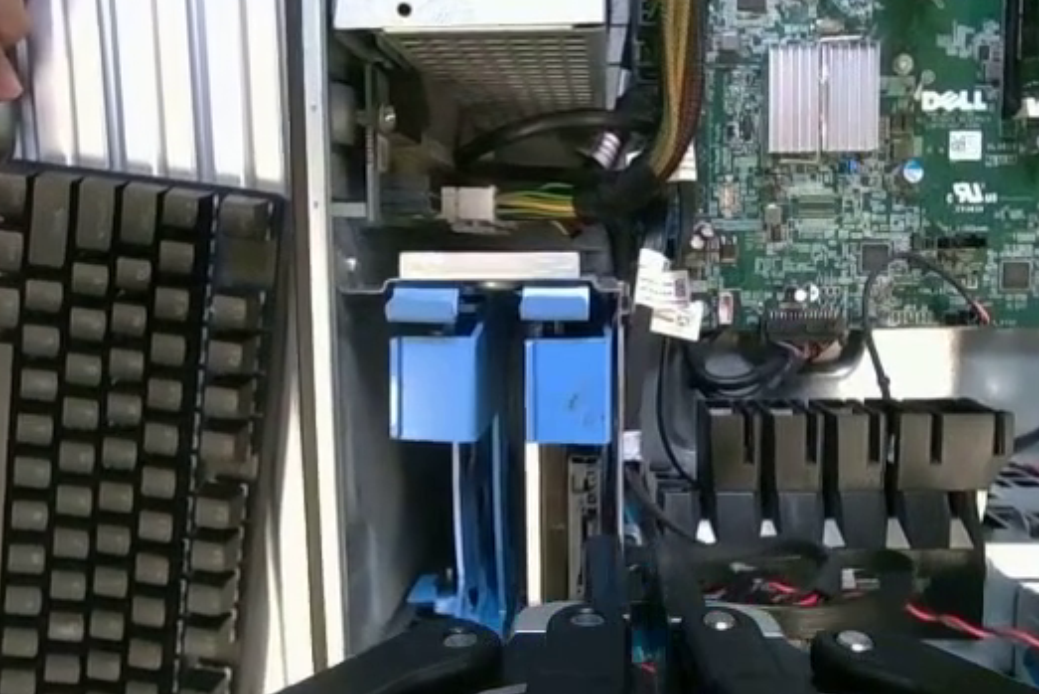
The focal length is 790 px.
- What would you say the width of the finned silver heatsink located at (823, 82) is? Report lengths in inches. Tell me briefly.
- 1.7 inches
- What is the depth value of the finned silver heatsink located at (823, 82)? Report lengths in inches. Tell me briefly.
- That's 12.3 inches.
